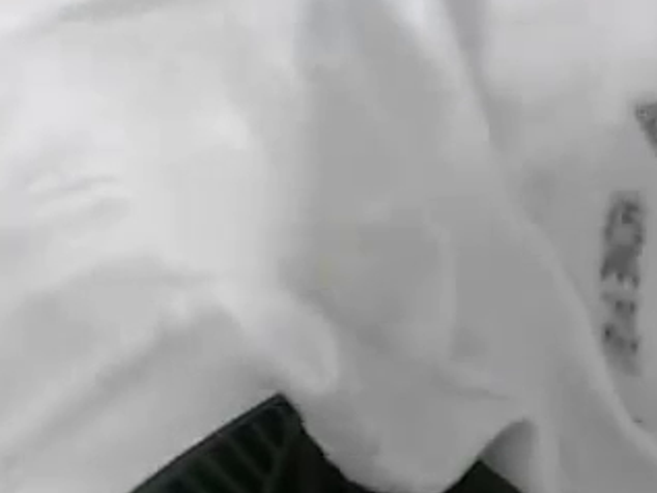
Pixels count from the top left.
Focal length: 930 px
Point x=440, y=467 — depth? 11.0cm
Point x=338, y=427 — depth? 11.4cm
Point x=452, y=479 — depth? 10.9cm
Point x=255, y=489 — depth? 10.7cm
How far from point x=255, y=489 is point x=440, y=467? 2.2cm
